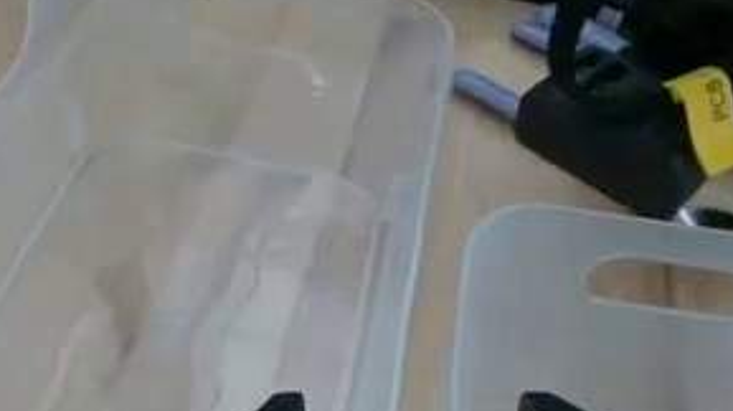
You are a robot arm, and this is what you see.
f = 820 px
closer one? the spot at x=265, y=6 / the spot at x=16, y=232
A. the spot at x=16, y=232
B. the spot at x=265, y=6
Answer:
A
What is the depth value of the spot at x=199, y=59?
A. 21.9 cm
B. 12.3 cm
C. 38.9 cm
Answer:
C
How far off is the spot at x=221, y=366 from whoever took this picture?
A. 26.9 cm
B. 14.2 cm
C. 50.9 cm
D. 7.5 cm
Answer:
A
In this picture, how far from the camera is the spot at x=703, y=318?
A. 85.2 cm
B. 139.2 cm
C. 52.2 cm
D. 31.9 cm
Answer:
D
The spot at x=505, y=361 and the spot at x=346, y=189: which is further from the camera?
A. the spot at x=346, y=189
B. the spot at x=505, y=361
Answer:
A
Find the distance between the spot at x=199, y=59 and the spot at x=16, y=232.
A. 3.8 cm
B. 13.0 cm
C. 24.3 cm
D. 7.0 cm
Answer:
B
